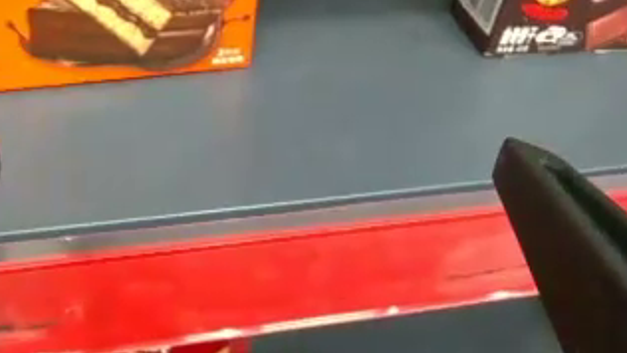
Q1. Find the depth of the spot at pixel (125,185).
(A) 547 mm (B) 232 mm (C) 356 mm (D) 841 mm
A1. (B)

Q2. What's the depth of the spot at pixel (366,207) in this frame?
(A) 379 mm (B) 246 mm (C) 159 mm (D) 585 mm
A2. (B)

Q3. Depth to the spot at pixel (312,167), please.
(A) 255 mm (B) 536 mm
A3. (A)

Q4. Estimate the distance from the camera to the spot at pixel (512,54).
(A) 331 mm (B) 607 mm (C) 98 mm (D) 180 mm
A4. (A)

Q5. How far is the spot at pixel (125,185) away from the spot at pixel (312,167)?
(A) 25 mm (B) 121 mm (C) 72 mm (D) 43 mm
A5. (C)

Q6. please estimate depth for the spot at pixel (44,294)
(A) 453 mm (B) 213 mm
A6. (B)

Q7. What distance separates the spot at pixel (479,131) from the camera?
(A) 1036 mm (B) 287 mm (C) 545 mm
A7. (B)

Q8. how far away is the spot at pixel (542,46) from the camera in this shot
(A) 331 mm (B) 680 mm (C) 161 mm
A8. (A)

